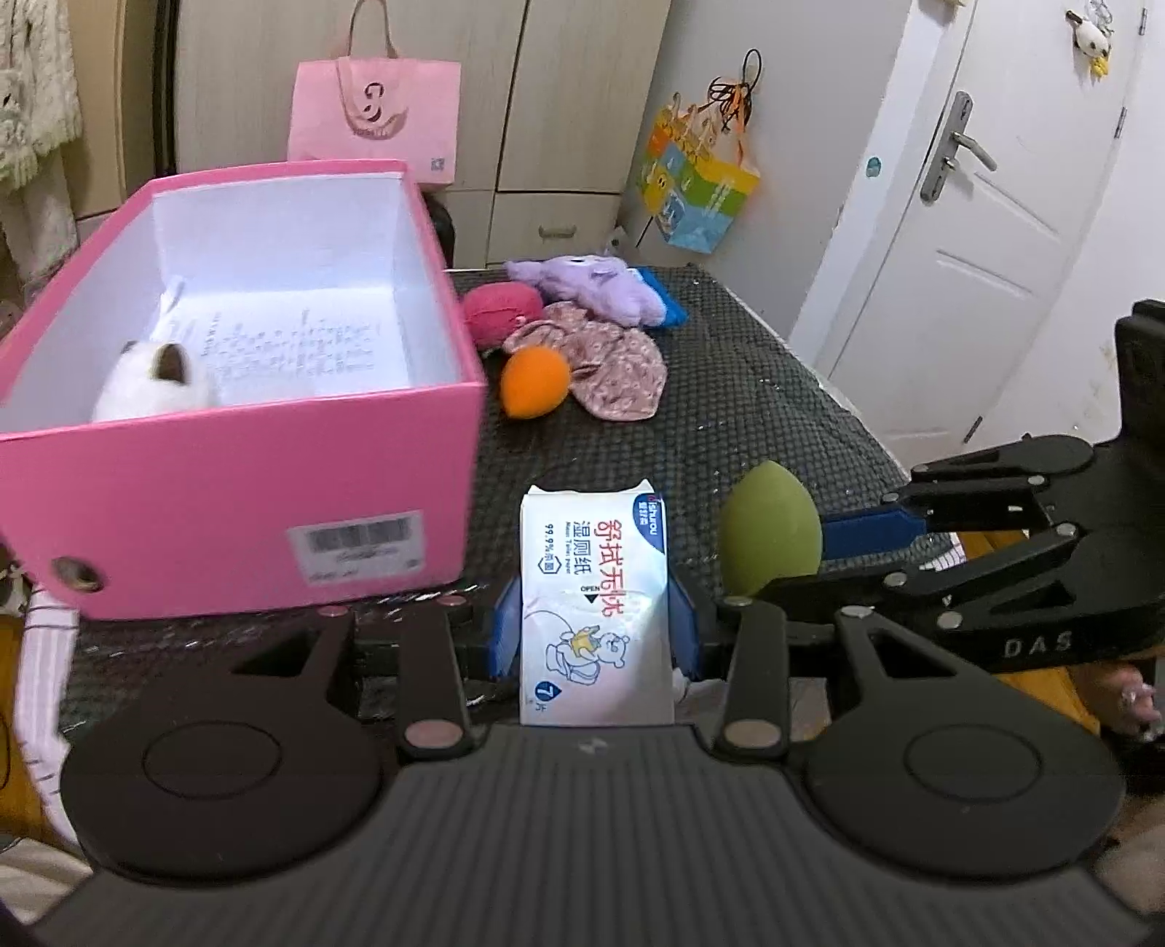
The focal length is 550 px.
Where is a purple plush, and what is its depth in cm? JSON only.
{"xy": [601, 284], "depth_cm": 37.1}
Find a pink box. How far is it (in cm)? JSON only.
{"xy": [329, 475], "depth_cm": 15.9}
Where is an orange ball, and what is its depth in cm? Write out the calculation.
Pixel: (536, 376)
Endpoints: (535, 345), (535, 417)
Apparent size = 417 - 345 = 72 px
Actual size ≈ 4.4 cm
Distance from the camera = focal length * actual size / apparent size = 550 * 4.4 / 72 = 33.6 cm
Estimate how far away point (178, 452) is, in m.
0.129
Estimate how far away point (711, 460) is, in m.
0.334
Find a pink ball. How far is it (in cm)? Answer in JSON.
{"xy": [495, 310], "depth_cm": 34.7}
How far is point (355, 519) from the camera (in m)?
0.177
